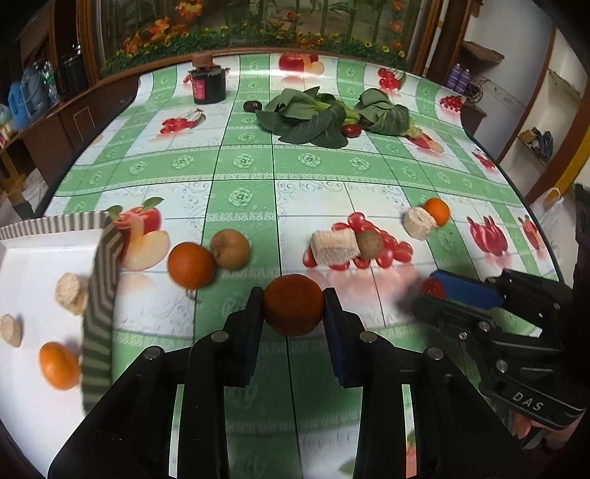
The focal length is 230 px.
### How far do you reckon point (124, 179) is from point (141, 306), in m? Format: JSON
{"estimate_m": 0.154}

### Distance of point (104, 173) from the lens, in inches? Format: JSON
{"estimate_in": 7.8}

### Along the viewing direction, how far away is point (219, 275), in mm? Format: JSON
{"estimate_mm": 150}

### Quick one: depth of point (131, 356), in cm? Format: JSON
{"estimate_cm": 10.7}

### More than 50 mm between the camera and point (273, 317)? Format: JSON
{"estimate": true}

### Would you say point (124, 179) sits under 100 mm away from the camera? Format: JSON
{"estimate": false}

